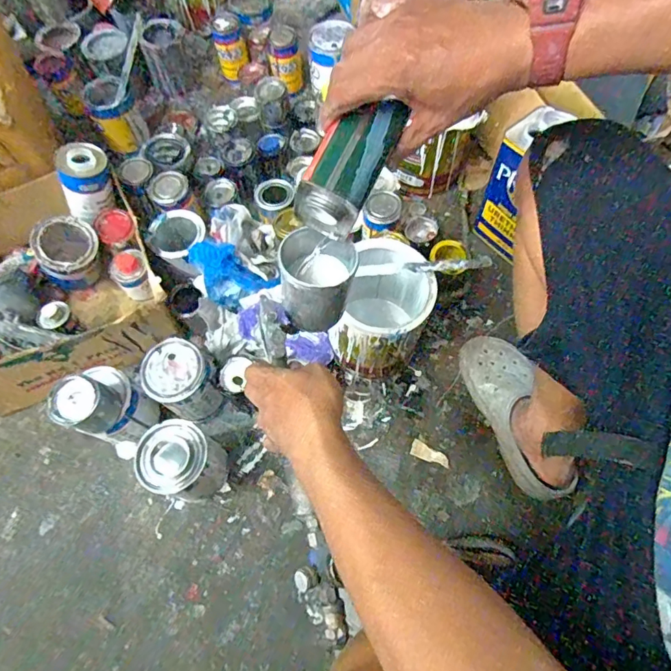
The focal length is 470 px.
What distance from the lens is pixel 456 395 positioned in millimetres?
844

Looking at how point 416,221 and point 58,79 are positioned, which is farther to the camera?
point 58,79

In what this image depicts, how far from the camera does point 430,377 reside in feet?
2.82

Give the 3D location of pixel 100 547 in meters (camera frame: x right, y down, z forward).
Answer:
(-0.379, 0.343, 0.757)

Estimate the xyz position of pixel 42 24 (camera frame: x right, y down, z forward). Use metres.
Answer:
(-0.699, -0.742, 1.118)

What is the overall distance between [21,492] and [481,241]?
0.98 metres

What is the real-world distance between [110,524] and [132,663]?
7.95 inches

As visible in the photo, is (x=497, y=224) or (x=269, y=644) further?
(x=497, y=224)

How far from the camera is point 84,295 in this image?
94.6cm

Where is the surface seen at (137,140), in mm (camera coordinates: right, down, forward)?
(-455, -447, 1077)

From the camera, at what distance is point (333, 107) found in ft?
1.21

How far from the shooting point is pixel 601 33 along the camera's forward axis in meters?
0.31

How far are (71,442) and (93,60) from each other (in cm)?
84.9

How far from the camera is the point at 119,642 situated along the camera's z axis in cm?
70.1

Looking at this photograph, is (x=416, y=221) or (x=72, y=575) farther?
(x=416, y=221)

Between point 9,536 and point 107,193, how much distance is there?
61.0 centimetres

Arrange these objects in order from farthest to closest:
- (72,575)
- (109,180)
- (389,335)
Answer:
(109,180) > (72,575) > (389,335)

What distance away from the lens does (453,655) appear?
250 millimetres

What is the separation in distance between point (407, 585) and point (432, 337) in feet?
2.11

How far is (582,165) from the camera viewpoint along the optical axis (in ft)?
1.56

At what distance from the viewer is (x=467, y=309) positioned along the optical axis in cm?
90.9

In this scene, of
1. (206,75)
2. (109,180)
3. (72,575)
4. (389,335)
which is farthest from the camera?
(206,75)

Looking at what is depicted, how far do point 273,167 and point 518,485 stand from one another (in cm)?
76.0
